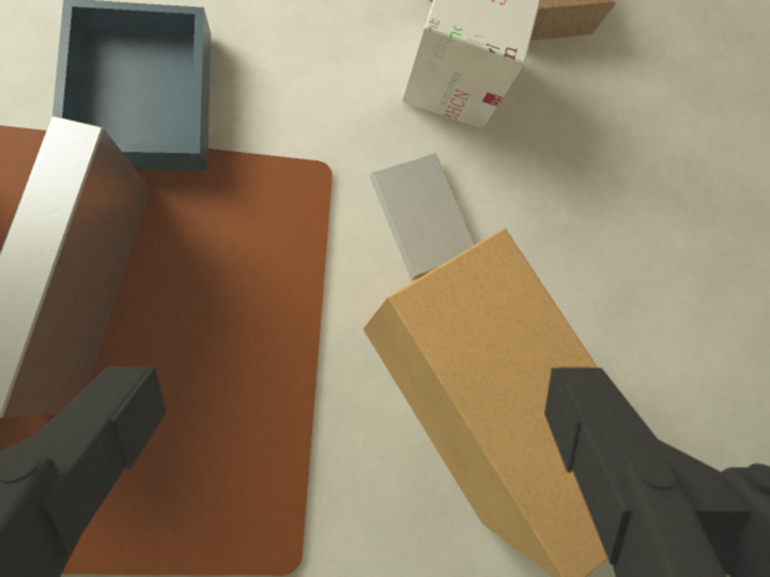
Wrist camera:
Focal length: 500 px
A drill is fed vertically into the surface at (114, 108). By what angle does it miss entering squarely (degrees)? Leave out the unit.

0

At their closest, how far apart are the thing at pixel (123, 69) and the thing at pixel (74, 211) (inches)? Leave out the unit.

0.3

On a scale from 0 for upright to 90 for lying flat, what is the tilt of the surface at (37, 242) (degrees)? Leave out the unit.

90

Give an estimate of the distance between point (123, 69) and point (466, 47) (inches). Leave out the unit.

7.5

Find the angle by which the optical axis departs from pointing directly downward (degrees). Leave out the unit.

15

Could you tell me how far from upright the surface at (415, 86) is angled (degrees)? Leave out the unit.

0

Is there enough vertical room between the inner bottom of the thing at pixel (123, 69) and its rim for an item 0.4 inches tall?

yes

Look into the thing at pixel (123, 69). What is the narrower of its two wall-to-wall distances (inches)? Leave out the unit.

2.5

